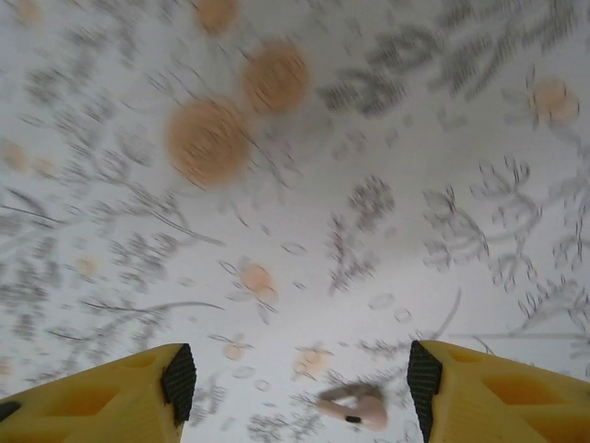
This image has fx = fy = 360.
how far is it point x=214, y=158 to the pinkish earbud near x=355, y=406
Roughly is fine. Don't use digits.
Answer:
Thirteen centimetres
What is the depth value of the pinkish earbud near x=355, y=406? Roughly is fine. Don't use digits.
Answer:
Seventeen centimetres
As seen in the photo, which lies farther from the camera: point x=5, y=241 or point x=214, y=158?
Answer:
Point x=5, y=241
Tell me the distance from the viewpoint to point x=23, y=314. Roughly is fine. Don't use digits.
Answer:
Twenty centimetres
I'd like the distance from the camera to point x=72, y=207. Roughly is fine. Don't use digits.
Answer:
Eighteen centimetres
